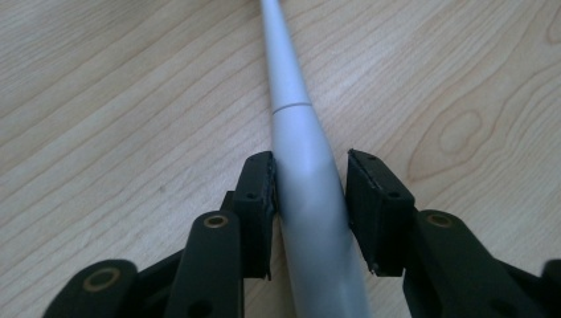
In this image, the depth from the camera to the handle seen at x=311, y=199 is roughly 3.4in.
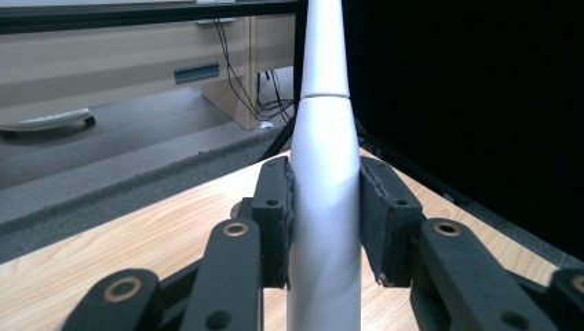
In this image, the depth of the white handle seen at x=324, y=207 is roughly 3.6in.
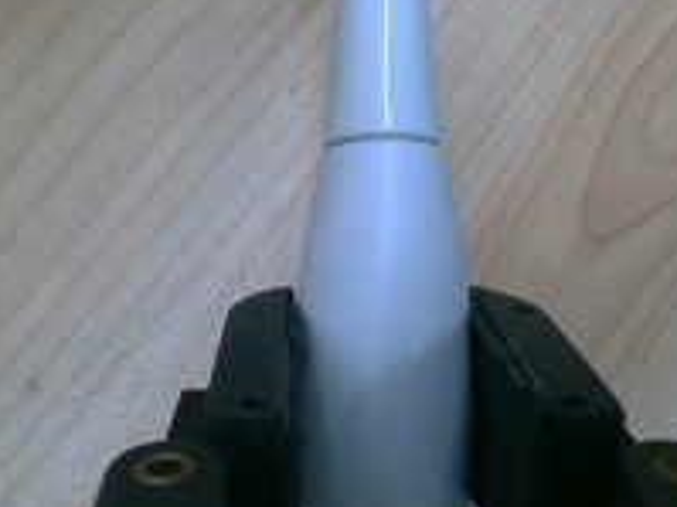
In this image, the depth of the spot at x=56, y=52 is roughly 5.3in.
